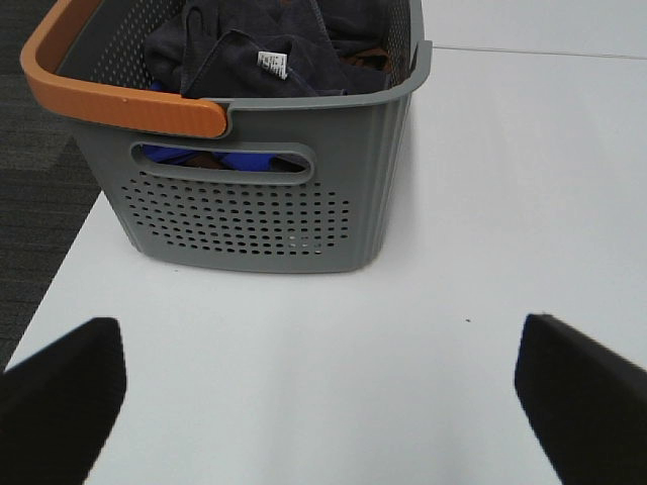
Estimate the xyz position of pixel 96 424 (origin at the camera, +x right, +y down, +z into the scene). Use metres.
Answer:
(-0.047, 0.043, 0.106)

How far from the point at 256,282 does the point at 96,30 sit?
0.240 meters

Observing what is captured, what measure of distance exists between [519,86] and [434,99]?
11.3 centimetres

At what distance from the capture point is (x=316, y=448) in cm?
34.5

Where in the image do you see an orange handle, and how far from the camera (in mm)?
(111, 96), 286 mm

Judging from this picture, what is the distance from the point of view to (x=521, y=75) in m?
0.645

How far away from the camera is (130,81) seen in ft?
1.528

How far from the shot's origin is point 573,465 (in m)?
0.100

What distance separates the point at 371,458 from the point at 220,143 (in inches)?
9.13

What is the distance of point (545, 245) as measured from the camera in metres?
0.461

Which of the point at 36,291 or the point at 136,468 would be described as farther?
the point at 36,291

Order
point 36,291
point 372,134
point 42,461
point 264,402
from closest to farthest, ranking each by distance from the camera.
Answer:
point 42,461 → point 372,134 → point 264,402 → point 36,291

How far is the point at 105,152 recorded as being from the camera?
0.336m

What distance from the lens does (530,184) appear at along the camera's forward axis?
0.514 metres

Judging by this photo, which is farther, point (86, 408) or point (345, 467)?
point (345, 467)

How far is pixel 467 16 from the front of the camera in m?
0.750

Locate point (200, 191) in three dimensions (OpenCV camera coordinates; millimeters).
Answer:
(-85, -21, 352)

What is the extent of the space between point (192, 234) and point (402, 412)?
209 millimetres

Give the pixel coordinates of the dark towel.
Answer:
[273,51]

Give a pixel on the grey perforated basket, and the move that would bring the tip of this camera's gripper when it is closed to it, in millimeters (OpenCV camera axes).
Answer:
(254, 217), offset (-50, -34, 250)
